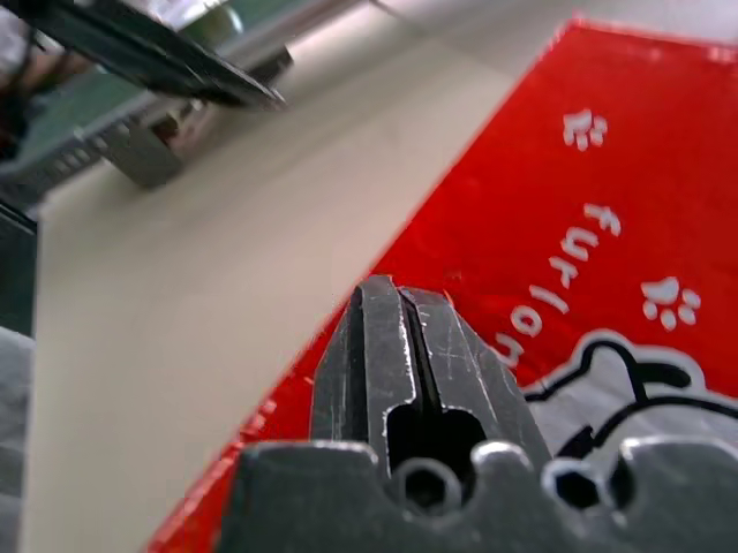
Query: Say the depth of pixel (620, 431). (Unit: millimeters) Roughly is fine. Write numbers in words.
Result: eighty-six millimetres
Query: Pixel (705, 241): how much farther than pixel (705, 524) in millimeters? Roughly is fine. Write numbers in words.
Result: fifty-seven millimetres
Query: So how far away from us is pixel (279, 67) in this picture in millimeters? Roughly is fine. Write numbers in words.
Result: three hundred seventy-seven millimetres
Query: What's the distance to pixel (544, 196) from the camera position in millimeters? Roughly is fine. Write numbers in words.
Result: one hundred sixteen millimetres
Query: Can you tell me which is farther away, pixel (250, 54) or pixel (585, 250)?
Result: pixel (250, 54)
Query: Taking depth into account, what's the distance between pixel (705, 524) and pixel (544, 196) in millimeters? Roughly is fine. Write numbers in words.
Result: eighty-eight millimetres
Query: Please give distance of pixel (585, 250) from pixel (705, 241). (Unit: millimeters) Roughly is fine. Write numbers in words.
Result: twenty-four millimetres
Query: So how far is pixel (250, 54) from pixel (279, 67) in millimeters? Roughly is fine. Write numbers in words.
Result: sixty-one millimetres
